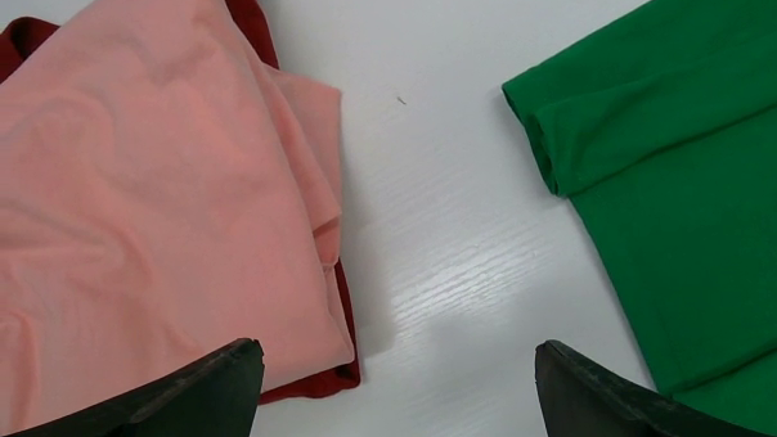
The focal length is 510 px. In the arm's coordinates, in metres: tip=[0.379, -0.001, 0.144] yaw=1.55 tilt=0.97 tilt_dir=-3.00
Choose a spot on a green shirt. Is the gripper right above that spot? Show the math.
Green shirt: pixel (676, 122)
Going straight down, the gripper lands at: (460, 338)
Offset right in the image ≈ 0.110 m
Offset up in the image ≈ 0.106 m
Image right, in the arm's axes = (cos(yaw), sin(yaw)) = (cos(1.55), sin(1.55)) = (0.021, 1.000)
Image up, in the arm's axes = (-sin(yaw), cos(yaw)) = (-1.000, 0.021)
Move = offset right × image right + offset up × image up = 0.110 × (0.021, 1.000) + 0.106 × (-1.000, 0.021) = (-0.104, 0.112) m
Target = tip + move = (0.379, -0.001) + (-0.104, 0.112) = (0.275, 0.111) m
Length of the move = √((-0.104)² + 0.112²) = 0.153 m
Lined up (within 0.02 m)? 0.153 ≥ 0.02, so no
